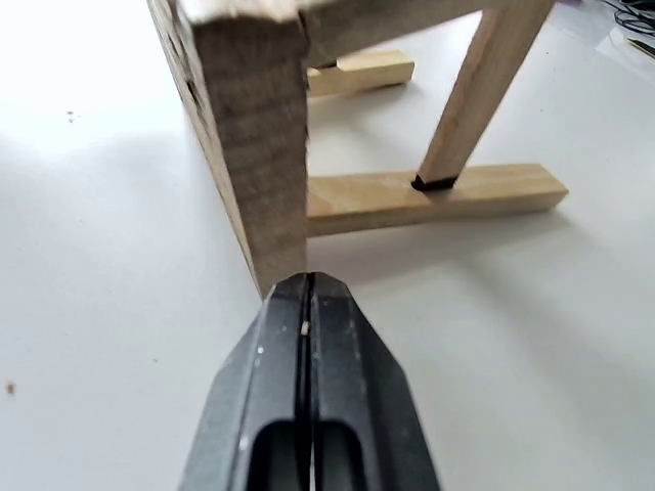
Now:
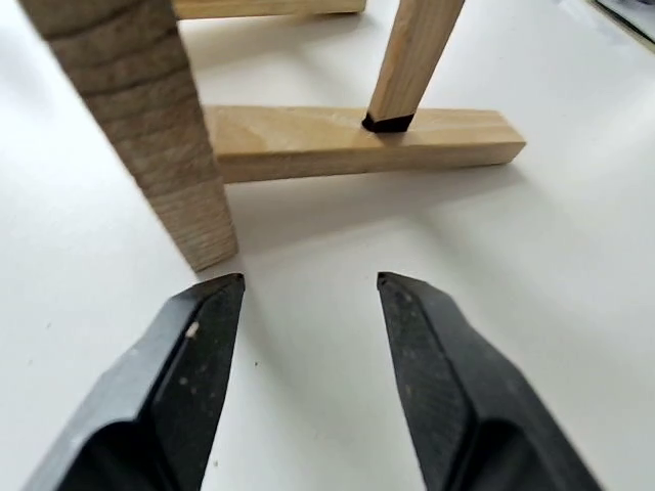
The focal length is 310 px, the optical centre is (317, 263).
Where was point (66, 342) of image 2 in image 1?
[140, 377]
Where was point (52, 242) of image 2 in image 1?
[124, 291]
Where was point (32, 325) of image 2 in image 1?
[110, 364]
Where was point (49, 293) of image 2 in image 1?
[124, 335]
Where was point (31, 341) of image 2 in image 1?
[110, 378]
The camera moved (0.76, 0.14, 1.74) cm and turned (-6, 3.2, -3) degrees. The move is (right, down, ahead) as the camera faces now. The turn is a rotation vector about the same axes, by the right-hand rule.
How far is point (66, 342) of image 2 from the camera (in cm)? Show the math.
In image 1: (140, 377)
Lens distortion: small
With the camera's turn undone = (140, 377) rotated by (6, -3.2, 3) degrees = (117, 335)
Parallax in x = 117 - 66 = 51 px
Pixels from centre = 117 - 317 = -200 px
Depth = (focal length * move right - pixels from centre * move ahead) / parallax = (310 * 0.76 - (-200) * 1.74) / 51 = (235.6 - (-348)) / 51 = 583.6 / 51 = 11.4 cm
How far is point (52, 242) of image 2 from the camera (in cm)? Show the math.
In image 1: (124, 291)
Lens distortion: small
With the camera's turn undone = (124, 291) rotated by (6, -3.2, 3) degrees = (99, 248)
Parallax in x = 99 - 52 = 47 px
Pixels from centre = 99 - 317 = -218 px
Depth = (focal length * move right - pixels from centre * move ahead) / parallax = (310 * 0.76 - (-218) * 1.74) / 47 = (235.6 - (-379.32)) / 47 = 614.92 / 47 = 13.1 cm
